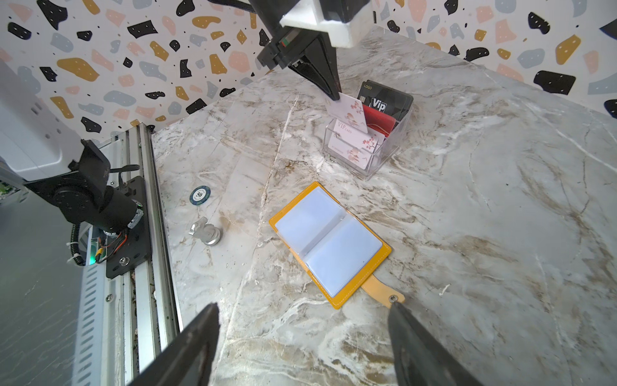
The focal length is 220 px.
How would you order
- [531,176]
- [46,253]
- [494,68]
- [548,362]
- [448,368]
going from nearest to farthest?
[448,368] → [548,362] → [531,176] → [46,253] → [494,68]

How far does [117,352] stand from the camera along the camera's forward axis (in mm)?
286

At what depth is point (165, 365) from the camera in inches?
2.47

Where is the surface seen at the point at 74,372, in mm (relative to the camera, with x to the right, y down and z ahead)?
(-301, 223, 282)

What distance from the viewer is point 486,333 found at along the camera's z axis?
0.229 metres

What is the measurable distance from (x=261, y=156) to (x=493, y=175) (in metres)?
0.388

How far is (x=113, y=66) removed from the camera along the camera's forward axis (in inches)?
19.73

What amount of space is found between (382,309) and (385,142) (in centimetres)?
21.9

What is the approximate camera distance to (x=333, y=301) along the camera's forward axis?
0.268 metres

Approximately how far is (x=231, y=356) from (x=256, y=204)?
0.201 meters

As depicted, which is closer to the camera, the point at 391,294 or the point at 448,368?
the point at 448,368

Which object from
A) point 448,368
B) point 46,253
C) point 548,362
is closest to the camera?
point 448,368

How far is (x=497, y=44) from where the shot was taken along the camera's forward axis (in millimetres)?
439

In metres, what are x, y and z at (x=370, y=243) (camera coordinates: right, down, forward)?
(0.089, 0.067, 0.292)

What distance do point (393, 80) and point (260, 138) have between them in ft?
1.058

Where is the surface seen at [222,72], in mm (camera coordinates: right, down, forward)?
(-234, -315, 618)

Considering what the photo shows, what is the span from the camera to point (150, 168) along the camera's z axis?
1.575ft

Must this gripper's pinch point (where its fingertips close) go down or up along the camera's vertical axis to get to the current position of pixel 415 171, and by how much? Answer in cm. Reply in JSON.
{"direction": "up", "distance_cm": 7.9}

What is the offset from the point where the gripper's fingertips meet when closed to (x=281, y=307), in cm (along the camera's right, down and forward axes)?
(-2.8, 9.1, 18.5)

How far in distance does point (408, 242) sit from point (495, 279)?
97mm

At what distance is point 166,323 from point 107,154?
46.5 centimetres

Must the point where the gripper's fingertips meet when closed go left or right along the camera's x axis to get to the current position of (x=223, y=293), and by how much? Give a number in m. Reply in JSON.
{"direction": "left", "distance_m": 0.112}

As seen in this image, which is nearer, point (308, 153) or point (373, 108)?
point (373, 108)

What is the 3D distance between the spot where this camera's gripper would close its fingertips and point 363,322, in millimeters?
199

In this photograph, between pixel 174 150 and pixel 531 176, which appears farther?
pixel 174 150

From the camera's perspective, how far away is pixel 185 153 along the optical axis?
0.488m

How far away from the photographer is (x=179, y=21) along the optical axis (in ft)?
1.673
